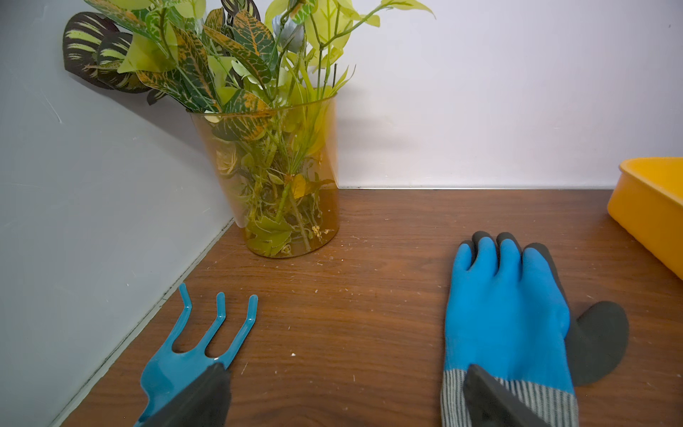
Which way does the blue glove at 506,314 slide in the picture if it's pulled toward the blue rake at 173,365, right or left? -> Left
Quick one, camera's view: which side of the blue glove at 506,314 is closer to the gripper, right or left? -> Left
